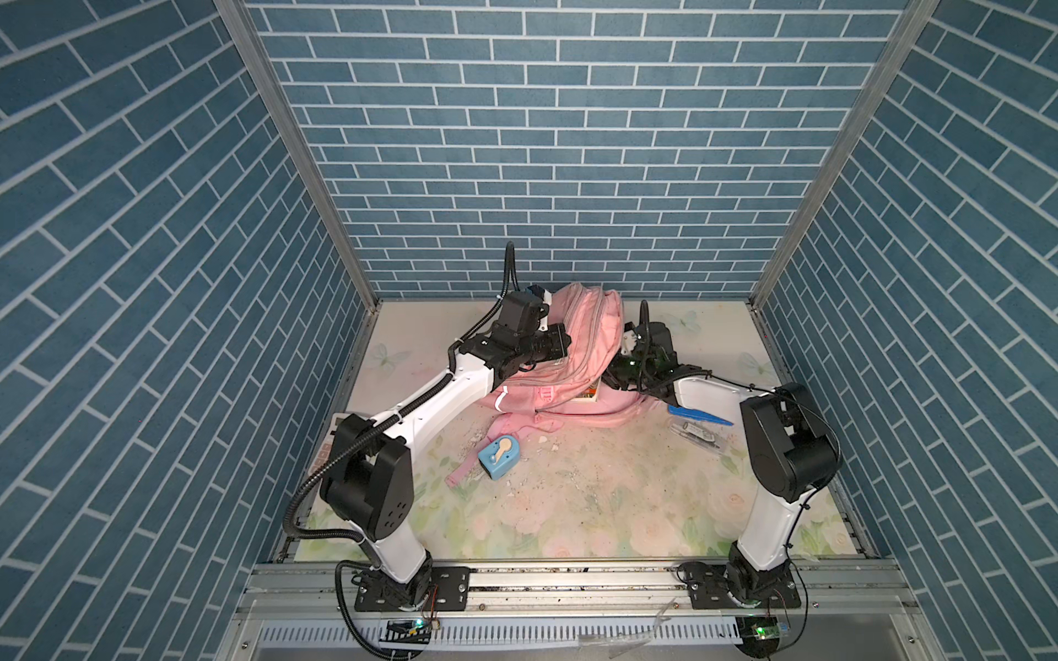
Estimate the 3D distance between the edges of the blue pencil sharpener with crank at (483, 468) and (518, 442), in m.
0.088
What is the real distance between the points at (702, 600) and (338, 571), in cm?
64.8
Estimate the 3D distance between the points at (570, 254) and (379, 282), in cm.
58.5
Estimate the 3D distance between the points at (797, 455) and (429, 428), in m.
0.463
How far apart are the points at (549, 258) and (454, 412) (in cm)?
69.4
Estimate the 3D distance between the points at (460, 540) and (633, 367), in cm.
49.2
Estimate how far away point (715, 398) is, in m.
0.631
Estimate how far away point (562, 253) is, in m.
1.136
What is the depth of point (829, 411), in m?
0.964
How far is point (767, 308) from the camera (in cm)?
124.4
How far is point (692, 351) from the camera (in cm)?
112.2
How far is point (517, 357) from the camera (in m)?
0.648
